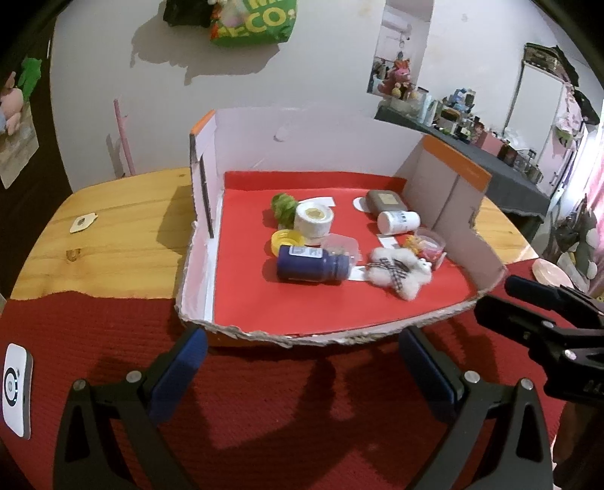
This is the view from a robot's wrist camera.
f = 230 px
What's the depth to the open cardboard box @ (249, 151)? The open cardboard box @ (249, 151) sits about 24.4 cm away.
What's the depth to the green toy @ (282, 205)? The green toy @ (282, 205) sits about 22.1 cm away.
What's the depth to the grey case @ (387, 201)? The grey case @ (387, 201) sits about 26.8 cm away.
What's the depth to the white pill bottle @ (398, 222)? The white pill bottle @ (398, 222) sits about 23.8 cm away.
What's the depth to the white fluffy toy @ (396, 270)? The white fluffy toy @ (396, 270) sits about 19.1 cm away.
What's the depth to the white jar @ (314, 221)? The white jar @ (314, 221) sits about 20.5 cm away.
